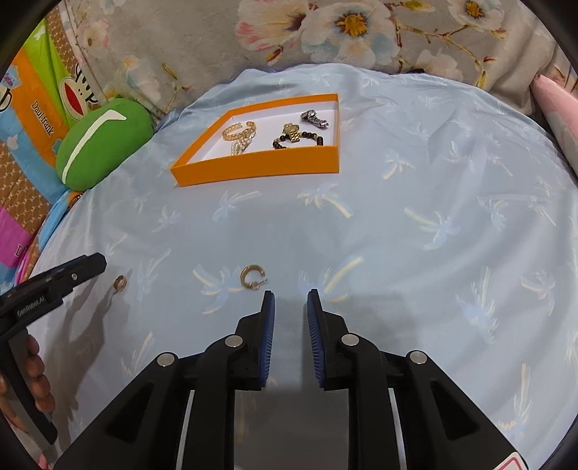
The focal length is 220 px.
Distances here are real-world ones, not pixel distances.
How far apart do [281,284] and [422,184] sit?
6.27 inches

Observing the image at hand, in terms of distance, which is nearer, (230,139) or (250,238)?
(250,238)

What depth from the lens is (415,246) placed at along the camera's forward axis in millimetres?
143

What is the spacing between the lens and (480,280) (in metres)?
0.11

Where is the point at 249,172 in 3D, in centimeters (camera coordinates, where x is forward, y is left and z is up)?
(23.3, 4.5, 7.7)

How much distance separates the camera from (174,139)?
1.331 feet

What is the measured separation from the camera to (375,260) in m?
0.14

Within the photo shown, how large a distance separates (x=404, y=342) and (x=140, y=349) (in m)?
0.18

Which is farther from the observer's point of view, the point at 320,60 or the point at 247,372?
the point at 320,60

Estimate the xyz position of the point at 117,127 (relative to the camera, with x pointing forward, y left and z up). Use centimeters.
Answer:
(43.5, 50.0, 33.4)

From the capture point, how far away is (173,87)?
0.46m

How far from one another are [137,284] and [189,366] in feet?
0.49

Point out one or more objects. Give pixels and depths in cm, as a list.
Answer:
- orange box (253, 168): 22.9 cm

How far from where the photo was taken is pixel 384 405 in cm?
4.4

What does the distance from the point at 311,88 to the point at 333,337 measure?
0.44 meters

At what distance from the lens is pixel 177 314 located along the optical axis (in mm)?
146

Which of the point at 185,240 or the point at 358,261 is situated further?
the point at 185,240

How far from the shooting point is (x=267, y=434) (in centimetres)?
8.6
